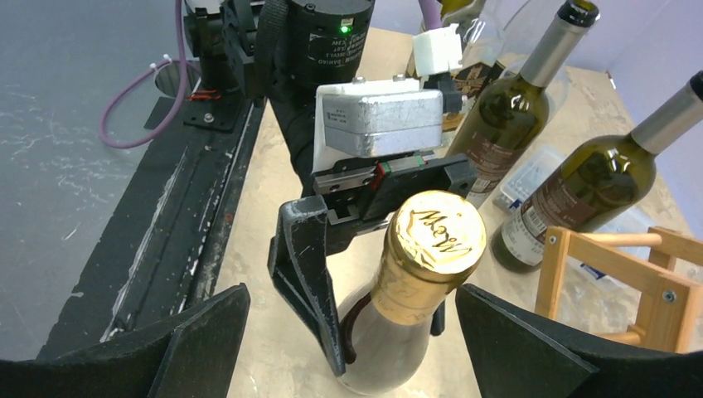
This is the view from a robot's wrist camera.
(1) The spot at pixel column 193, row 32 is how far from the camera (mm)? Number only.
Solution: 445
(2) I'd like to know which is nearer the camera: the spot at pixel column 186, row 317 or the spot at pixel column 84, row 283.
Solution: spot at pixel column 186, row 317
(3) What is the distance between the camera and the spot at pixel column 414, row 165 (mm)? Number only.
Solution: 208
(4) Can you estimate how far the spot at pixel column 84, row 283 is from the spot at pixel column 193, row 32 (mm)? Number only.
Solution: 317
(5) How far back is the spot at pixel column 112, row 167 relative to the spot at pixel column 294, row 351, as seen by the camera (mm)? Number only.
Solution: 74
(6) Quick one: depth of the spot at pixel column 46, row 179 (mm)? Number only.
Solution: 431
